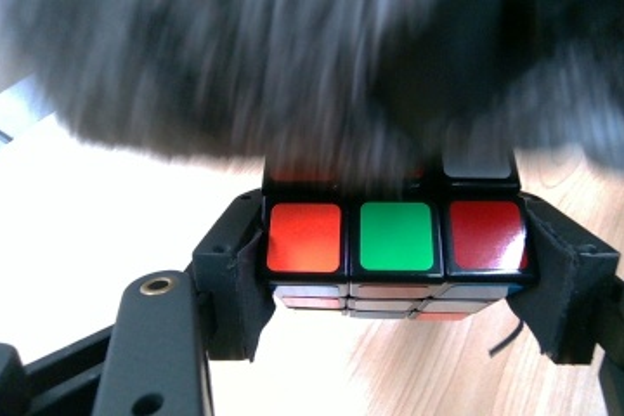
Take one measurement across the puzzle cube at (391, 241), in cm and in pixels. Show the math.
True span ~ 6.1 cm
Endpoints: (263, 250), (529, 233)
Apparent span = sqrt((529 - 263)**2 + (250 - 233)**2) = 267 px
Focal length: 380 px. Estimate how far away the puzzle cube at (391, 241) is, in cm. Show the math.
Depth = focal length * true span / apparent span = 380 * 6.1 / 267 = 8.7 cm
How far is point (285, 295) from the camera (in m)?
0.094
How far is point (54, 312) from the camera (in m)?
0.237
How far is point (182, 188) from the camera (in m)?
0.289
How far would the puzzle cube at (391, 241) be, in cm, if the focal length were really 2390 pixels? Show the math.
Depth = focal length * true span / apparent span = 2390 * 6.1 / 267 = 54.6 cm
